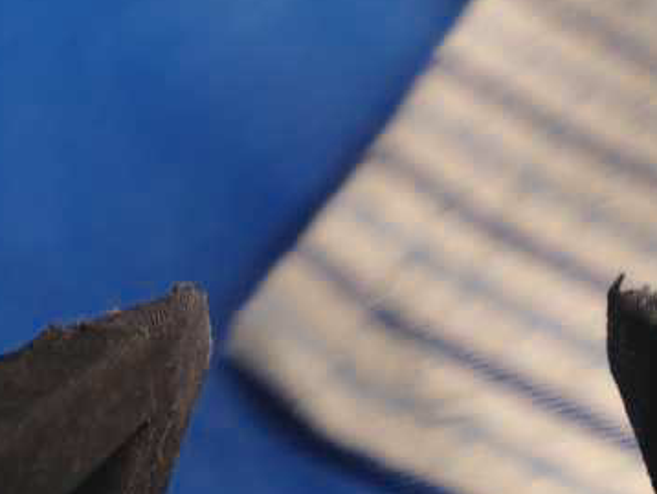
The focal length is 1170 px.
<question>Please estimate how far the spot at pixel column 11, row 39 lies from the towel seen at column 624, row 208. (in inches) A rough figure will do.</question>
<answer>5</answer>
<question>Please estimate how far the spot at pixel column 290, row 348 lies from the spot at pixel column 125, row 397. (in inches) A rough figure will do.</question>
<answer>4</answer>
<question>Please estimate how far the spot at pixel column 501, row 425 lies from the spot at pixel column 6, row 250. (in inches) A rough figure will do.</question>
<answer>4</answer>
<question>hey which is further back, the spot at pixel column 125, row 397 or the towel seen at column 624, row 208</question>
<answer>towel seen at column 624, row 208</answer>
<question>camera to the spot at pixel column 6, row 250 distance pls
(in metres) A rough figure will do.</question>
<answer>0.23</answer>
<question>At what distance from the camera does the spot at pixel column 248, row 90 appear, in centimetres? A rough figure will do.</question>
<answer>25</answer>
